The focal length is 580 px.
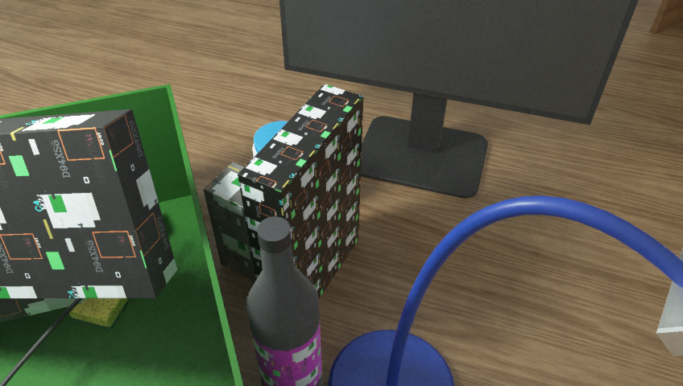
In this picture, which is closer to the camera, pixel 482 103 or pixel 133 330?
pixel 133 330

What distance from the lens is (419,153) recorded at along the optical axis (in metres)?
1.045

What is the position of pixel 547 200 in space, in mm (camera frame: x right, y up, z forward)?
(146, -5, 415)

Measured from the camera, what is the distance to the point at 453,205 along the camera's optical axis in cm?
96.9

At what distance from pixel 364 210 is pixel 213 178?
0.271 metres

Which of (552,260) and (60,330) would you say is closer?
(60,330)

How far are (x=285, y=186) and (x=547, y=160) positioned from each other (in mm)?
615

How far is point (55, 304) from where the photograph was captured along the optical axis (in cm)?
75.4

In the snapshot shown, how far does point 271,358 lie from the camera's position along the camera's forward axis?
0.630 m

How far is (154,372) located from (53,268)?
205 mm

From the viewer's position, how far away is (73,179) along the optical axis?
57.8 cm

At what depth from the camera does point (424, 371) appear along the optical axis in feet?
2.427

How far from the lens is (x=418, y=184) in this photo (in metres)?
0.990

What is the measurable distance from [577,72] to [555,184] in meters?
0.224

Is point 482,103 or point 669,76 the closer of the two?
point 482,103

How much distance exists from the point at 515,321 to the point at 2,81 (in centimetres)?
110.9

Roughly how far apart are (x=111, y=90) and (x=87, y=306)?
0.557 meters

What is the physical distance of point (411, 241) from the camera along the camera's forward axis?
0.914m

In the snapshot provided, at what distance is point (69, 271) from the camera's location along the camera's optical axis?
2.069ft

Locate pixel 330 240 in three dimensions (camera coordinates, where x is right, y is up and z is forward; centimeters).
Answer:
(-1.5, -6.4, 79.5)

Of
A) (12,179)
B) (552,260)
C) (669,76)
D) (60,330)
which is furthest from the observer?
(669,76)

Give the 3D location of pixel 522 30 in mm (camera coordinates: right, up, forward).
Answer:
(257, 231, 831)

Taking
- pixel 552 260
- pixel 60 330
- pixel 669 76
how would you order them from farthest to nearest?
pixel 669 76 > pixel 552 260 > pixel 60 330
